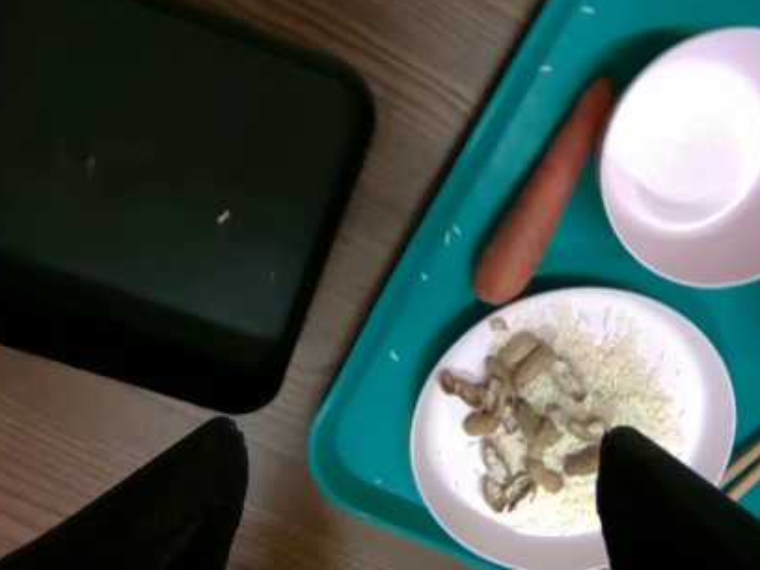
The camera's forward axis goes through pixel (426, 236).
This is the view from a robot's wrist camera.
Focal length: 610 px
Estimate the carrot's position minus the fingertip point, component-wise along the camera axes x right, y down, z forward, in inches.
(1.8, -0.9, 8.4)
